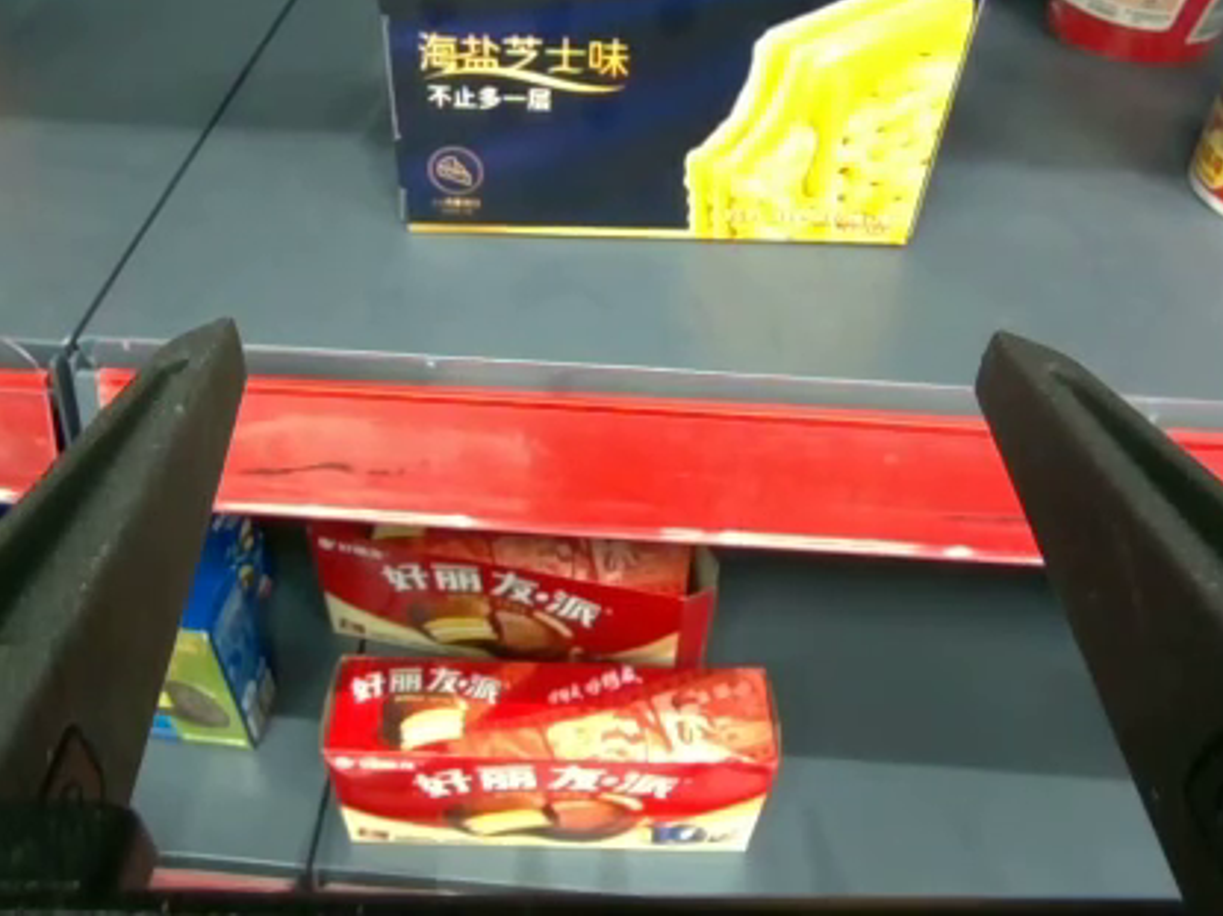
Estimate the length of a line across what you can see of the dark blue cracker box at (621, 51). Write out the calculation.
True size: about 16.8 cm
Edge pixels: (387, 51), (968, 51)
Size in the image = 968 - 387 = 581 px
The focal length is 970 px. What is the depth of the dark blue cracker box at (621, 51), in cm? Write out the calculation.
Depth = focal length * true size / size in the image = 970 * 16.8 / 581 = 28.0 cm
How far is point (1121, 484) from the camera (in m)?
0.094
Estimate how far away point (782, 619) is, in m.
0.667
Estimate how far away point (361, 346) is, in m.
0.276
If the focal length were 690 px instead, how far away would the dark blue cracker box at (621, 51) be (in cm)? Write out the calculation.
Depth = focal length * true size / size in the image = 690 * 16.8 / 581 = 20.0 cm
